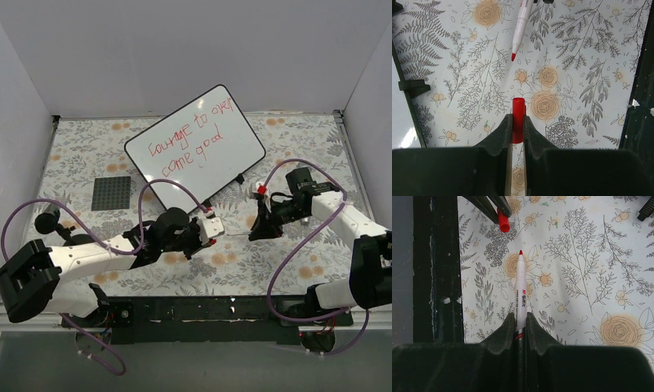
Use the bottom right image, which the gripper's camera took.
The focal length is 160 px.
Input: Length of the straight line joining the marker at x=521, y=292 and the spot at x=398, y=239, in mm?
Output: The straight-line distance between the marker at x=521, y=292 and the spot at x=398, y=239 is 393 mm.
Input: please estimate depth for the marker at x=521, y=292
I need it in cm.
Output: The marker at x=521, y=292 lies at roughly 13.2 cm from the camera.
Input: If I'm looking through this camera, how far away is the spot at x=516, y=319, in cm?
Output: Relative to the camera, the spot at x=516, y=319 sits at a depth of 11.8 cm.
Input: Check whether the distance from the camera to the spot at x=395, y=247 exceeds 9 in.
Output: Yes.
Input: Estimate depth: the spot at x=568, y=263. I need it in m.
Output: The depth of the spot at x=568, y=263 is 0.229 m.
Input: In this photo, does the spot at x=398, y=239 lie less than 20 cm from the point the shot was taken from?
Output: No.
